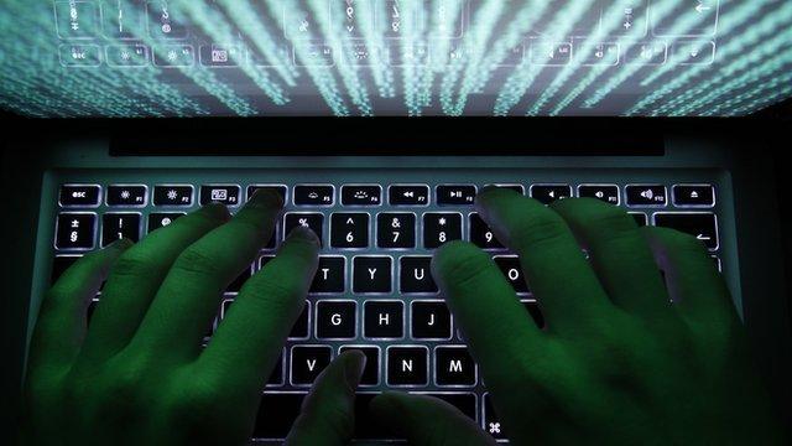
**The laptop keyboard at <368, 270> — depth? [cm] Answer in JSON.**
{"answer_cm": 28.2}

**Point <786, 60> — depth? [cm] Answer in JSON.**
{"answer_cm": 25.8}

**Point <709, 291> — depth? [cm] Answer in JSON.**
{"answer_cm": 24.8}

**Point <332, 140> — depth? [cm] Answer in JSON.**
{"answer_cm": 29.3}

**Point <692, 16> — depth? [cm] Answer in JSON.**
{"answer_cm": 24.7}

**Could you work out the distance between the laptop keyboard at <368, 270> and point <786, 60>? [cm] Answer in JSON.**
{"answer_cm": 17.7}

